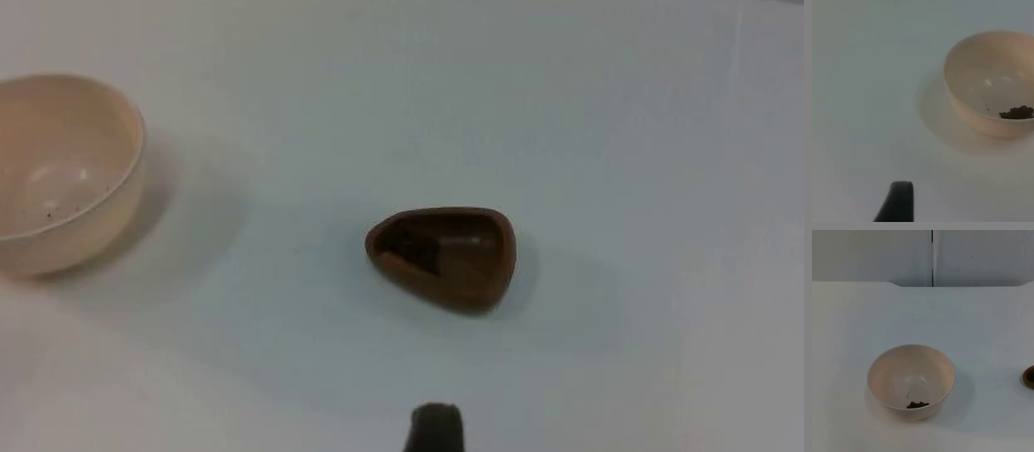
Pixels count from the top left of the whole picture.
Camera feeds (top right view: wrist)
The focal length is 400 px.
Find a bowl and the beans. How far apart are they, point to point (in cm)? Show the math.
Bowl: at (1009, 83), depth ~ 52.8 cm
Beans: at (1017, 113), depth ~ 49.5 cm
Gap across the image ~ 3.7 cm
Depth gap = 52.8 - 49.5 = 3.3 cm
Straight-line distance = sqrt(gap across the image**2 + depth gap**2) = sqrt(3.7**2 + 3.3**2) = 5.0 cm
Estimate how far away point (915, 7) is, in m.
0.658
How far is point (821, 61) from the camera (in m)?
0.576
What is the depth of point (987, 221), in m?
0.410
